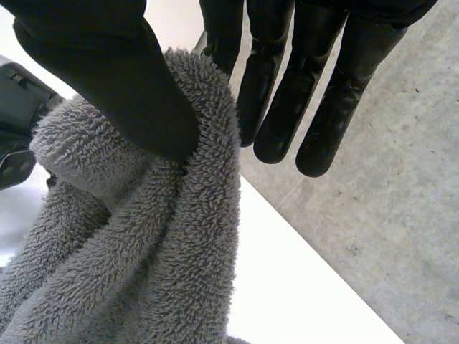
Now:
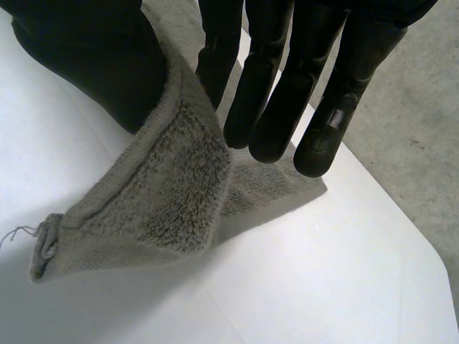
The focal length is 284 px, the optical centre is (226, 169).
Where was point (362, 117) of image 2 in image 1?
[387, 285]
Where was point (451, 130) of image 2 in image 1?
out of view
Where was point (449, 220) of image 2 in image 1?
out of view
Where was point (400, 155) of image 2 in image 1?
[438, 330]
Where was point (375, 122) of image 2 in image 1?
[401, 291]
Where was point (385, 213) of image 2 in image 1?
out of view
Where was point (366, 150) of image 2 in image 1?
[398, 321]
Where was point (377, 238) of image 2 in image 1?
out of view
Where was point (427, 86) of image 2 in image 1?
[445, 261]
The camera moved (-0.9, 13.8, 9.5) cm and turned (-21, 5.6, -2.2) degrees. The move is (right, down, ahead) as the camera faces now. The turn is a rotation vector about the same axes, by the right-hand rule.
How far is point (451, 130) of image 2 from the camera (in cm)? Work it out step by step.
Match in image 1: out of view, so can't triangulate
Depth ~ 53.1 cm
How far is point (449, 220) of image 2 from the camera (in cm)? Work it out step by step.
Match in image 1: out of view, so can't triangulate
Depth ~ 57.2 cm
